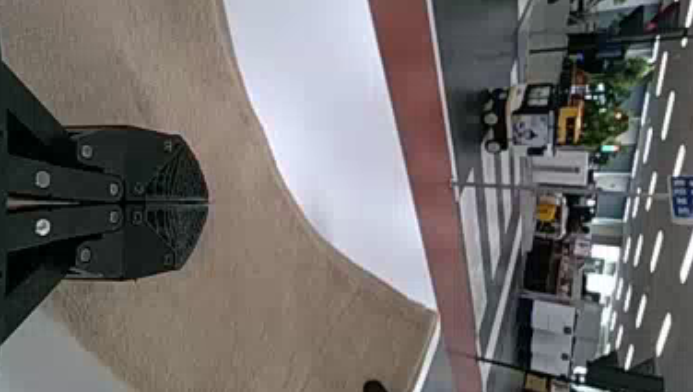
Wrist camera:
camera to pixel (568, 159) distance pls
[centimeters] about 697.6 cm
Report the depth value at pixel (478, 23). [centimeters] about 407.5 cm
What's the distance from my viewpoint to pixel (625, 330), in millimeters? about 9104 mm
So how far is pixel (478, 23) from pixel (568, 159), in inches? about 157.8 in
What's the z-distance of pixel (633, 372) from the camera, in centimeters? about 431.9 cm
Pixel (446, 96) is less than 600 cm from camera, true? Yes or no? yes
